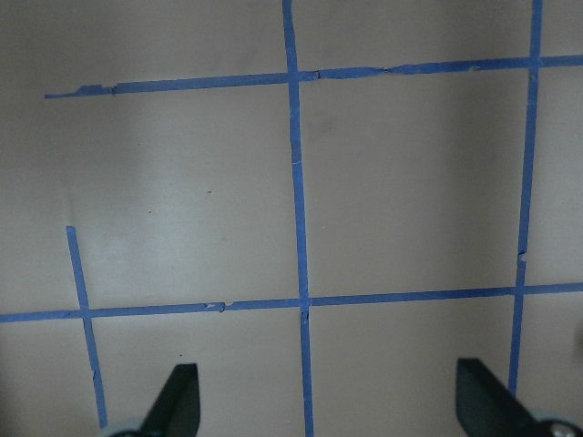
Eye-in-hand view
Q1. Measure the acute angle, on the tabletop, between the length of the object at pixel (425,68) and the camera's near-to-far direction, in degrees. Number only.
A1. 85

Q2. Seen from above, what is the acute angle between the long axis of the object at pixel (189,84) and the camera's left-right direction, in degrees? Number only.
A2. 3

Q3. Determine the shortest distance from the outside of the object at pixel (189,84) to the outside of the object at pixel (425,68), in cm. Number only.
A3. 2.5

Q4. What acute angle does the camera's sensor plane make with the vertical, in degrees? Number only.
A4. 77

